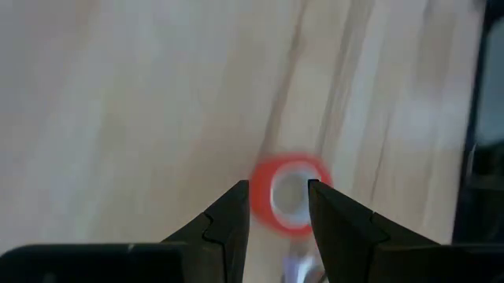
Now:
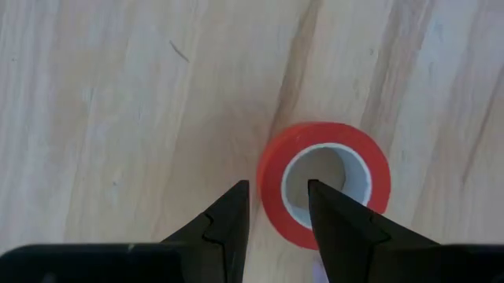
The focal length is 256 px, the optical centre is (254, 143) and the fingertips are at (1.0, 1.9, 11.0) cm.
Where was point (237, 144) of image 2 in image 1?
[235, 168]
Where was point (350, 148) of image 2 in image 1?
[310, 170]
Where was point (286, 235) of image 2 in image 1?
[272, 231]
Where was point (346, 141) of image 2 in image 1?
[308, 166]
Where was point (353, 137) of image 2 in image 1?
[312, 163]
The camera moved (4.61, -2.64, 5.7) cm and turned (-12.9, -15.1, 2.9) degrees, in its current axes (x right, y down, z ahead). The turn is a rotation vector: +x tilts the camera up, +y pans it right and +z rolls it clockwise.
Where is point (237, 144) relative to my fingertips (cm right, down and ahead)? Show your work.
Same point in image 1: (235, 168)
Lens distortion: small
Without the rotation = (235, 168) rotated by (12.9, 15.1, -2.9) degrees = (303, 109)
Shift in x = 303 − 237 = 66 px
Pixels from centre = 303 − 254 = 49 px
Depth = (focal length × move right − pixels from centre × move ahead) / shift = (256 × 4.61 − 49 × 5.7) / 66 = (1180.16 − 279.3) / 66 = 900.86 / 66 = 13.6 cm
Right of the camera = (x − centre x) × depth / focal length = (237 − 254) × 13.6 / 256 = -0.9 cm
Down from the camera = (y − centre y) × depth / focal length = (144 − 143) × 13.6 / 256 = 0.1 cm
From the fingertips = (right, down, depth) − fingertips = (-0.9, 0.1, 13.6) − (1.0, 1.9, 11.0) = (-1.9, -1.8, 2.6) cm
Between the fingers? no
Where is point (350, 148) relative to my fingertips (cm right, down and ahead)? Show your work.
Same point in image 1: (310, 170)
Lens distortion: small
Without the rotation = (310, 170) rotated by (12.9, 15.1, -2.9) degrees = (387, 107)
Shift in y = 107 − 148 = -41 px
Pixels from centre = 107 − 143 = -36 px
Depth = (focal length × move down − pixels from centre × move ahead) / shift = (256 × (-2.64) − (-36) × 5.7) / (-41) = (-675.84 − (-205.2)) / (-41) = -470.64 / (-41) = 11.5 cm
Right of the camera = (x − centre x) × depth / focal length = (350 − 254) × 11.5 / 256 = 4.3 cm
Down from the camera = (y − centre y) × depth / focal length = (148 − 143) × 11.5 / 256 = 0.2 cm
From the fingertips = (right, down, depth) − fingertips = (4.3, 0.2, 11.5) − (1.0, 1.9, 11.0) = (3.3, -1.7, 0.5) cm
Between the fingers? maybe
